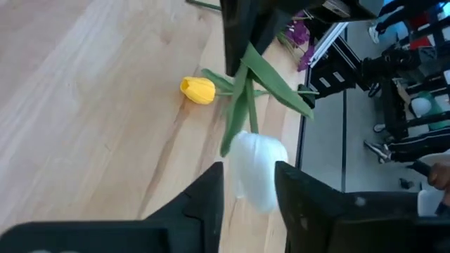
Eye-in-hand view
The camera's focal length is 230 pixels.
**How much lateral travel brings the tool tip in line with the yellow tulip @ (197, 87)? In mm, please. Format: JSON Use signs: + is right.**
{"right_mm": -47}

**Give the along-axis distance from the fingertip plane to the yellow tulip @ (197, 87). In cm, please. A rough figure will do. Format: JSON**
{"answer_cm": 19}

